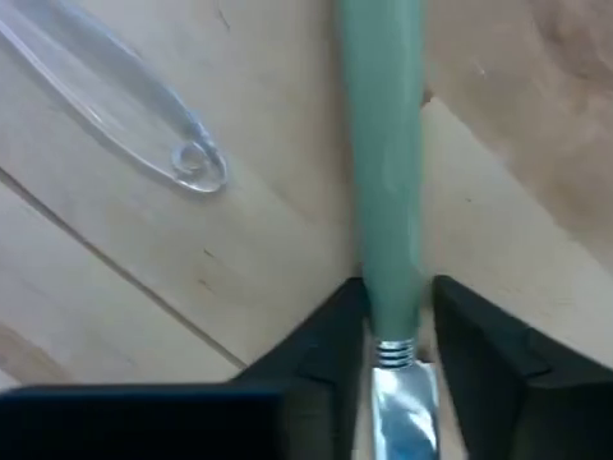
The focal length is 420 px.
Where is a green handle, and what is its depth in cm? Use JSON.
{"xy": [382, 23], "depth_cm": 6.9}
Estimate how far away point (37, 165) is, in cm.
7.8
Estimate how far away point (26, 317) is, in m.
0.085
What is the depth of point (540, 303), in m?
0.094
